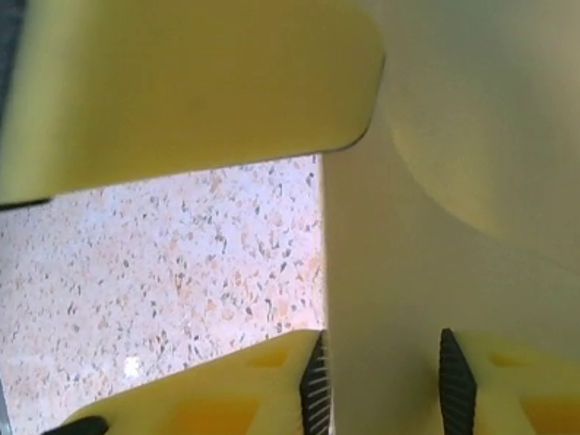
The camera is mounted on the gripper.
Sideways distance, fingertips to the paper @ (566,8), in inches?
Best guess: 1.4 inches to the right.
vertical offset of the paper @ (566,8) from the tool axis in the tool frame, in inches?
Go 1.8 inches up.
